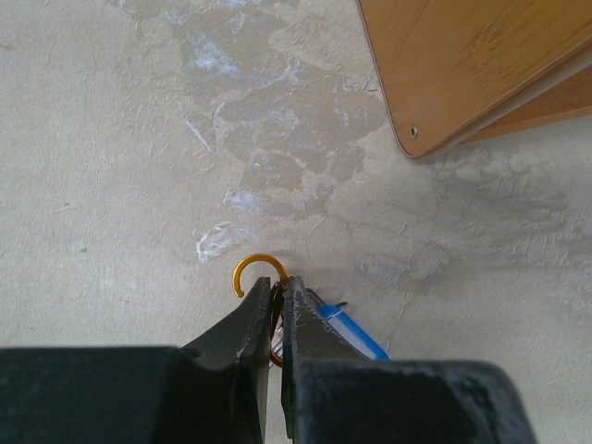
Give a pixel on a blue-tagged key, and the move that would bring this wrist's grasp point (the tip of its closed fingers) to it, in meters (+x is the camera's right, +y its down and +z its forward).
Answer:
(359, 336), offset (0.036, 0.027, 0.020)

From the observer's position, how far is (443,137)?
133 mm

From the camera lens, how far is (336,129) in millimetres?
176

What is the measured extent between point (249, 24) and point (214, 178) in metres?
0.08

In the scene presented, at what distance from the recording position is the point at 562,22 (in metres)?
0.07

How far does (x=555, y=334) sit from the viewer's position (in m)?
0.17

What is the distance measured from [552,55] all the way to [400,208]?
10.0 cm

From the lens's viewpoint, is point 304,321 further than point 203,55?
No

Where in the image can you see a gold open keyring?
(258, 265)

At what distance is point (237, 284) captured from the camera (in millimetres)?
165

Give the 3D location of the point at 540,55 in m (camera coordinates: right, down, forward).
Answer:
(0.056, -0.039, 0.083)

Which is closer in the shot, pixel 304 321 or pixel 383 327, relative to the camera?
pixel 304 321

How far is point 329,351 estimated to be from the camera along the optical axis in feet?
0.25

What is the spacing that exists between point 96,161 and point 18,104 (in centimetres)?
4.6

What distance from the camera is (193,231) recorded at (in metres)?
0.17

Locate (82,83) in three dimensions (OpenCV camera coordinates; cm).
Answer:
(-10.4, -6.8, 17.0)

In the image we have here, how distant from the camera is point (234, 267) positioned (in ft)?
0.55

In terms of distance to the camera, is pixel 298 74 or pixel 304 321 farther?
pixel 298 74
